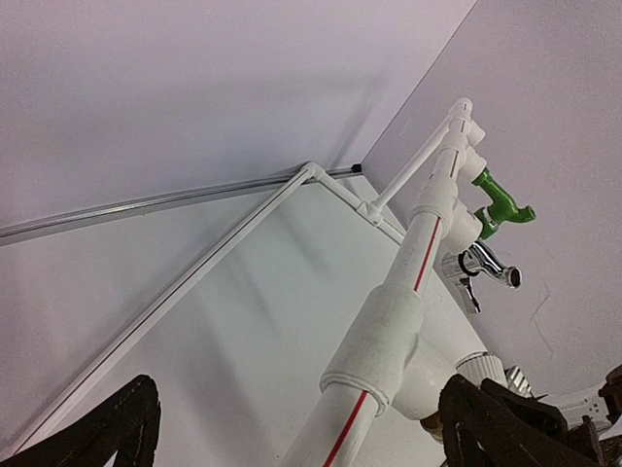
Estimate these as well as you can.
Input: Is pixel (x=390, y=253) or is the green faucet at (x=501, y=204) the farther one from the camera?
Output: pixel (x=390, y=253)
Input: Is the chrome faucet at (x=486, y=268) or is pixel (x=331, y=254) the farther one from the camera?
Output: pixel (x=331, y=254)
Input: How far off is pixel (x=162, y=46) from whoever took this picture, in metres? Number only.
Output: 0.385
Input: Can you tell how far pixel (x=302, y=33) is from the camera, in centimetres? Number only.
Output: 49.5
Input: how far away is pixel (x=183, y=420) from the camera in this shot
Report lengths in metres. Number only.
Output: 0.398
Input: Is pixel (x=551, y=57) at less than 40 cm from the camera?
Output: No.
